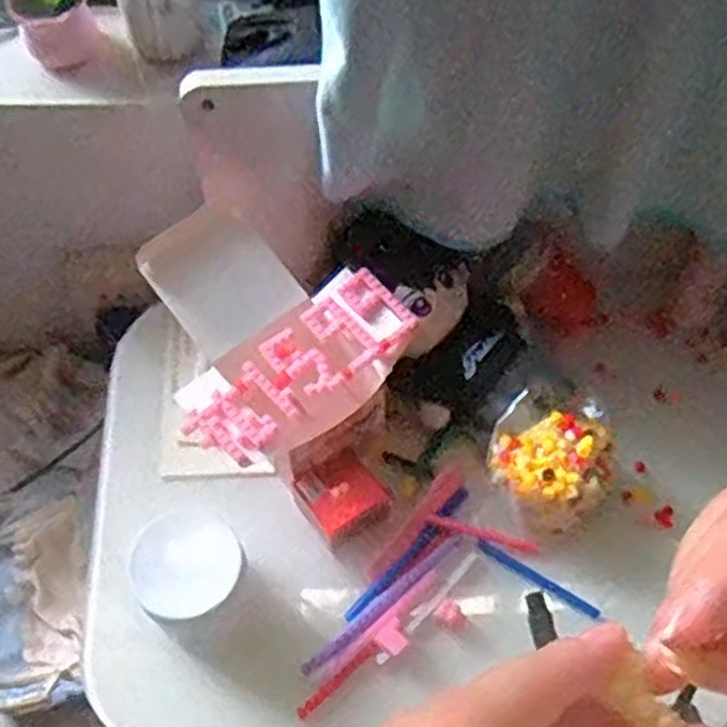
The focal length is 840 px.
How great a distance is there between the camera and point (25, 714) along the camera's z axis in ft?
2.306

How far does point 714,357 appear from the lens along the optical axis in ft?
2.216

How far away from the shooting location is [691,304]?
668 mm

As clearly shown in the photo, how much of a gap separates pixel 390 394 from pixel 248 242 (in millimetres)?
155

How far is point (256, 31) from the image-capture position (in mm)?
634

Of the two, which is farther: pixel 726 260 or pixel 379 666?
pixel 726 260

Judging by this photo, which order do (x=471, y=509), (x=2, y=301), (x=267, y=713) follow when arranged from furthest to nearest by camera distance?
(x=2, y=301) → (x=471, y=509) → (x=267, y=713)

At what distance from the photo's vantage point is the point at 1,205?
814 millimetres

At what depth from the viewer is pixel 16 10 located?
624 millimetres

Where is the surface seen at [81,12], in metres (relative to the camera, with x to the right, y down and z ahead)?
(-0.210, -0.260, 0.662)

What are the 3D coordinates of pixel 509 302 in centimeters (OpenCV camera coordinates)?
(11.6, -4.7, 67.2)

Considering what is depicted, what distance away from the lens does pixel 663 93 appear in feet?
1.956

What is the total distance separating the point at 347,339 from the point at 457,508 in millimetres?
158

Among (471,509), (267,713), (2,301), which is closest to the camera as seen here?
(267,713)

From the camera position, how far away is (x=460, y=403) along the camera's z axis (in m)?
0.653

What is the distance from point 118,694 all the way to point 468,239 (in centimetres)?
41.8

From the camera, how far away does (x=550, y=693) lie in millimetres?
176

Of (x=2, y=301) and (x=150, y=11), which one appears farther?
(x=2, y=301)

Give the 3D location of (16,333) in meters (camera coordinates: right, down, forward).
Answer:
(-0.347, -0.028, 0.854)

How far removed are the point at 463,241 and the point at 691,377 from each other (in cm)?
21.9

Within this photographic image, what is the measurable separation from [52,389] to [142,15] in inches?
15.44

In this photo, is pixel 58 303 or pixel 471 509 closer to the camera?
pixel 471 509
